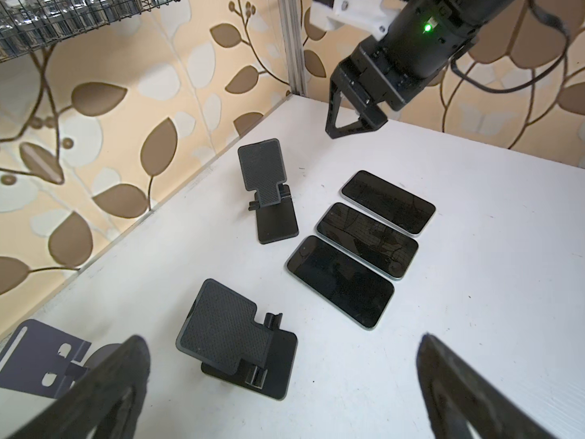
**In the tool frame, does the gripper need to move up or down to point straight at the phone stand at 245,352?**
down

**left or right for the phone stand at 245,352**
left

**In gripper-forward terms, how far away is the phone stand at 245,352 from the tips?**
approx. 4.8 in

